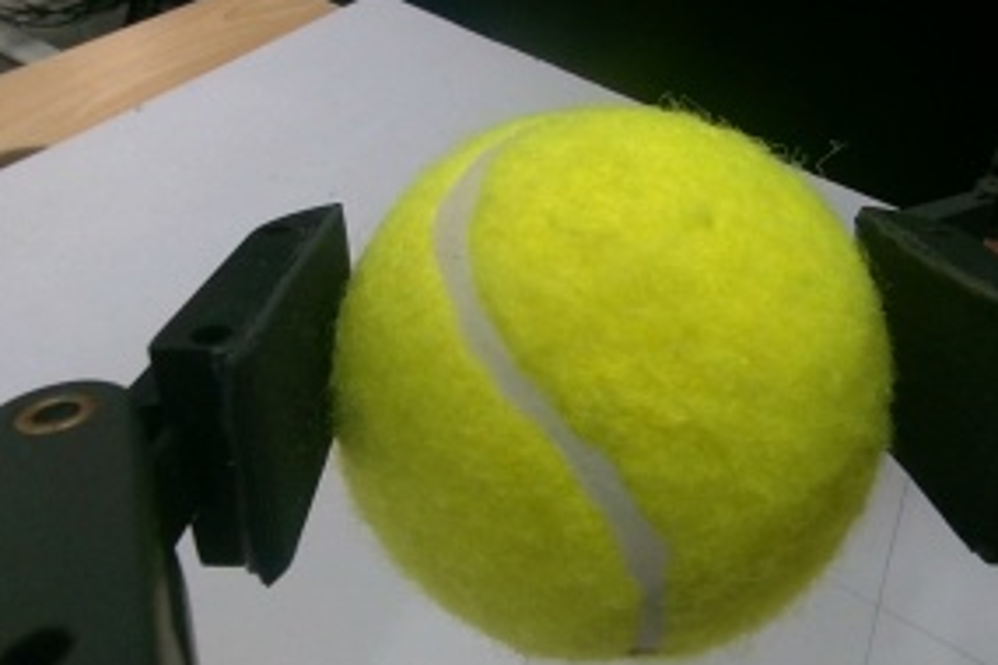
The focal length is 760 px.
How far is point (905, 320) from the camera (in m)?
0.09
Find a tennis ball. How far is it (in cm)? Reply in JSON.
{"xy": [614, 348], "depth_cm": 7.3}
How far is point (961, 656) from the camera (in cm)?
24.7
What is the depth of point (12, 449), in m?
0.07
